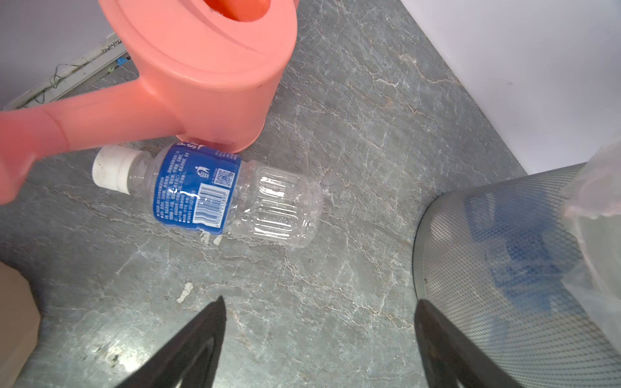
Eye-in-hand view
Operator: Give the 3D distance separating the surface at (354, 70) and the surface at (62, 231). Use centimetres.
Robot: ~33.3 cm
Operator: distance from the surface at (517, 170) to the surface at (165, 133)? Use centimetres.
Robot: ~56.0 cm
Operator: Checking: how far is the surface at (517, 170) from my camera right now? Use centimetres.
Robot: ~41.7 cm
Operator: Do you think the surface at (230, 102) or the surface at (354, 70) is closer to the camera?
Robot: the surface at (230, 102)
